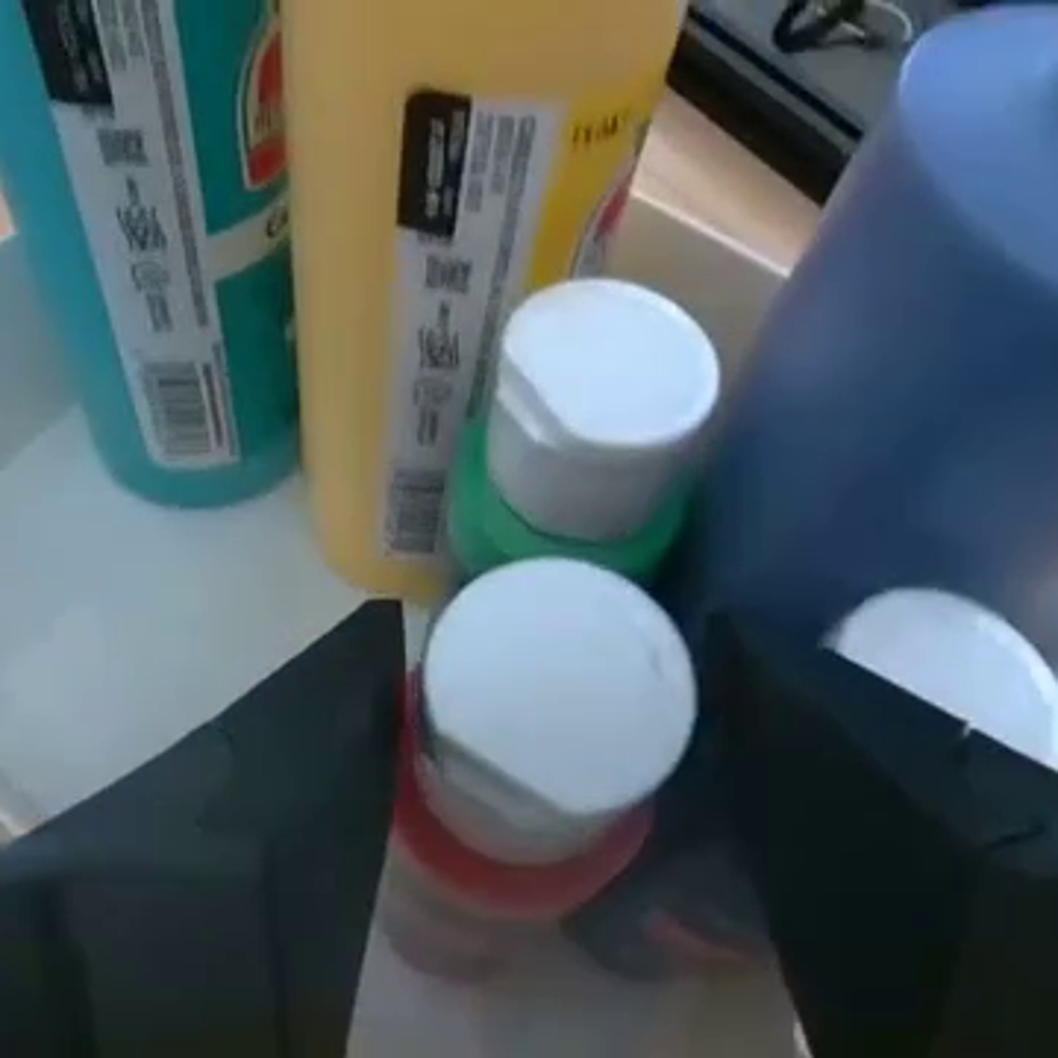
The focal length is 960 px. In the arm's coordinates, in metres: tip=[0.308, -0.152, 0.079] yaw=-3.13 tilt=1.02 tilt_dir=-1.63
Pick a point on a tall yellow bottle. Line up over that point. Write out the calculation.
Tall yellow bottle: pixel (471, 104)
Spot straight below the gripper: (573, 694)
Gap right in the picture ≈ -0.016 m
Gap up in the picture ≈ 0.052 m
Picture right, in the arm's axes = (cos(yaw), sin(yaw)) = (cos(-3.13), sin(-3.13)) = (-1.000, -0.012)
Picture up, in the arm's axes = (-sin(yaw), cos(yaw)) = (0.012, -1.000)
Move = gap right × picture right + gap up × picture up = -0.016 × (-1.000, -0.012) + 0.052 × (0.012, -1.000) = (0.017, -0.052) m
Target = tip + move = (0.308, -0.152) + (0.017, -0.052) = (0.325, -0.204) m
Length of the move = √(0.017² + (-0.052)²) = 0.055 m
Already lined up (within 0.02 m)? 0.055 ≥ 0.02, so no
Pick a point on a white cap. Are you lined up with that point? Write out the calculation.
White cap: pixel (609, 380)
Spot straight below the gripper: (573, 694)
Gap right in the picture ≈ 0.002 m
Gap up in the picture ≈ 0.032 m
Picture right, in the arm's axes = (cos(yaw), sin(yaw)) = (cos(-3.13), sin(-3.13)) = (-1.000, -0.012)
Picture up, in the arm's axes = (-sin(yaw), cos(yaw)) = (0.012, -1.000)
Move = gap right × picture right + gap up × picture up = 0.002 × (-1.000, -0.012) + 0.032 × (0.012, -1.000) = (-0.002, -0.032) m
Target = tip + move = (0.308, -0.152) + (-0.002, -0.032) = (0.306, -0.184) m
Length of the move = √((-0.002)² + (-0.032)²) = 0.032 m
Lined up (within 0.02 m)? 0.032 ≥ 0.02, so no
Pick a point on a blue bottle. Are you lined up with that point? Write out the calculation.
Blue bottle: pixel (119, 86)
Spot straight below the gripper: (573, 694)
Gap right in the picture ≈ -0.062 m
Gap up in the picture ≈ 0.070 m
Picture right, in the arm's axes = (cos(yaw), sin(yaw)) = (cos(-3.13), sin(-3.13)) = (-1.000, -0.012)
Picture up, in the arm's axes = (-sin(yaw), cos(yaw)) = (0.012, -1.000)
Move = gap right × picture right + gap up × picture up = -0.062 × (-1.000, -0.012) + 0.070 × (0.012, -1.000) = (0.063, -0.069) m
Target = tip + move = (0.308, -0.152) + (0.063, -0.069) = (0.371, -0.221) m
Length of the move = √(0.063² + (-0.069)²) = 0.093 m
Lined up (within 0.02 m)? 0.093 ≥ 0.02, so no
